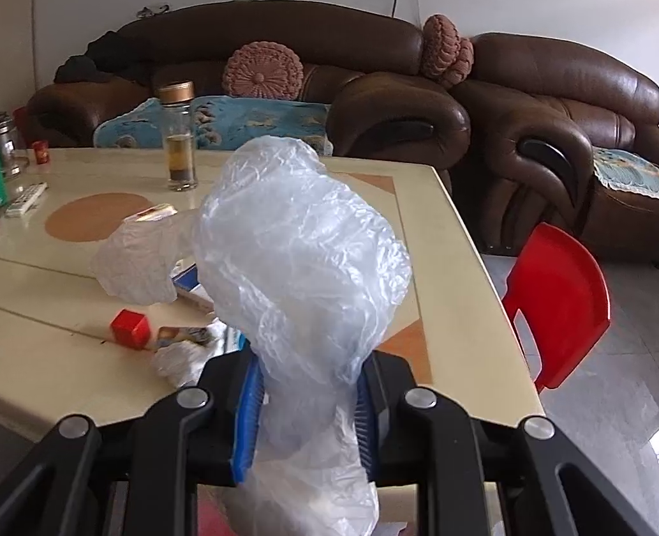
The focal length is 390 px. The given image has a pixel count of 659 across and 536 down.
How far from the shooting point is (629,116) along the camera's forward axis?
1592 mm

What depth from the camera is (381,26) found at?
1598 mm

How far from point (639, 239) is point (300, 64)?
1.696 metres

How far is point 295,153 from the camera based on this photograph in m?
0.117

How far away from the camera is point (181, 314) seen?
0.417m

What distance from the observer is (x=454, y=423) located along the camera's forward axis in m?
0.073

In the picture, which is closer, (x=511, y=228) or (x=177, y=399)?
(x=177, y=399)

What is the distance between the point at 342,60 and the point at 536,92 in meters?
0.989

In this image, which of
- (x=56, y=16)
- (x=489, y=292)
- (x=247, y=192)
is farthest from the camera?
(x=56, y=16)

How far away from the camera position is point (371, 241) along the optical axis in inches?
4.12

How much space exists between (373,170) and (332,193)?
0.770 m

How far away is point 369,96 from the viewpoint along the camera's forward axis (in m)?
1.201

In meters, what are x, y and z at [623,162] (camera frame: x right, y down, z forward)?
(1.291, -0.411, 1.307)

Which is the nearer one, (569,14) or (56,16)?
(569,14)

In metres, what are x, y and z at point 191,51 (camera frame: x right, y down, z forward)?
(-0.686, -1.073, 1.660)

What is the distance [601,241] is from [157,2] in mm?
2586

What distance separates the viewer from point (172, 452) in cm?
6.4

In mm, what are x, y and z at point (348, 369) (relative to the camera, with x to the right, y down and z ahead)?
(5, 25, 95)

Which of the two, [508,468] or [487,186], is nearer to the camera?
[508,468]

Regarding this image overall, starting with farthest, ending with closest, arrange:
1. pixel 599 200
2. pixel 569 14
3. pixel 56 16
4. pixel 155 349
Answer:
pixel 56 16
pixel 569 14
pixel 599 200
pixel 155 349

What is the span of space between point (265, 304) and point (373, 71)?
6.037 ft

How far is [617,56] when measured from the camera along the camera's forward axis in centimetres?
162.8

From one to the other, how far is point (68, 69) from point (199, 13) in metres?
0.749
